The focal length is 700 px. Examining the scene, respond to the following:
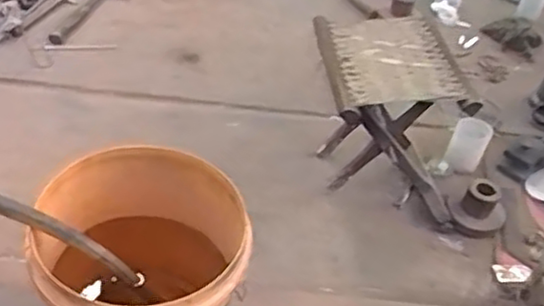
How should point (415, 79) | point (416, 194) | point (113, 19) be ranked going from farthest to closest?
point (113, 19), point (416, 194), point (415, 79)

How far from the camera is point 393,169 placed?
5.282 ft

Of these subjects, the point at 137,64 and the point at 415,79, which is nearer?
the point at 415,79

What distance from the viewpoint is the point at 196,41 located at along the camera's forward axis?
1.952 meters

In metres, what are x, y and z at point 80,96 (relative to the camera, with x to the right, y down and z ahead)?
(-0.470, -0.139, 1.706)

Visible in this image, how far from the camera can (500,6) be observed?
2393 mm

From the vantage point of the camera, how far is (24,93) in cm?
170.3

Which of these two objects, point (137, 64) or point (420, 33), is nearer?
point (420, 33)

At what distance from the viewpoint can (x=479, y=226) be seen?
1486mm

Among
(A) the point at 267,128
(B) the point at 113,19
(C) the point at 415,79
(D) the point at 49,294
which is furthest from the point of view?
(B) the point at 113,19

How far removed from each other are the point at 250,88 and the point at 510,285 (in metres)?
0.800

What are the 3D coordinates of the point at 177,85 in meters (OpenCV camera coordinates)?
(-0.244, -0.173, 1.796)

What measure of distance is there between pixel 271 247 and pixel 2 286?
535 mm

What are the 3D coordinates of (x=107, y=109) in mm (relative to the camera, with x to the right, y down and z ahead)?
(-399, -107, 1684)

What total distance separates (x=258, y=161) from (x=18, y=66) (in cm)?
69.8

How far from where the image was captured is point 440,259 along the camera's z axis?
1459 millimetres

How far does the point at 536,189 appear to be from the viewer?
5.299 feet

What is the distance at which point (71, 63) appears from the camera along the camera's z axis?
183.0cm

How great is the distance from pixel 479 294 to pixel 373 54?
52.2 centimetres

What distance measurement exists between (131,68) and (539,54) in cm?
113.4

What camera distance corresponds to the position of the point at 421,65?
4.647 feet

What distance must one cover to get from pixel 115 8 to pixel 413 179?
105.9 centimetres

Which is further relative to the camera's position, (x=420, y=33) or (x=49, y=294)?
(x=420, y=33)
